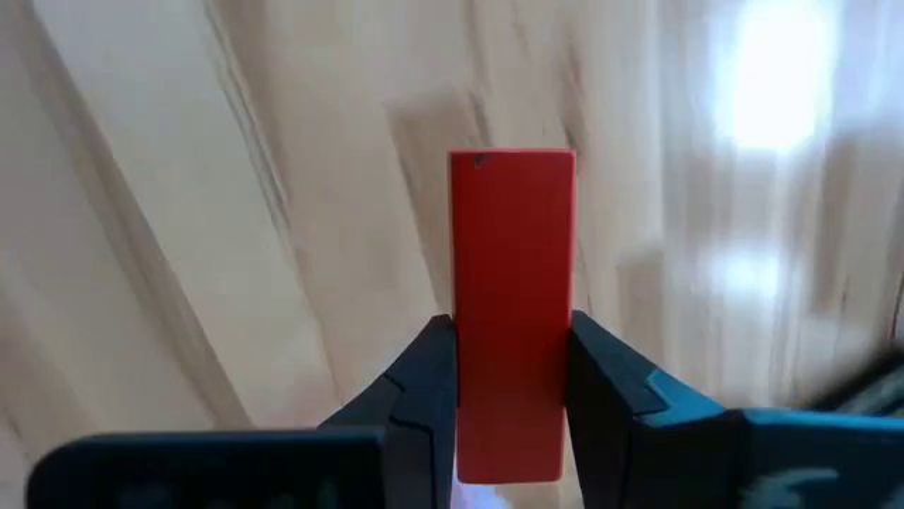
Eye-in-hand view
Tip to tip, the red bar-shaped block seen at <513, 184> measures about 70 millimeters.
The red bar-shaped block seen at <513, 184> measures 23 millimeters across.
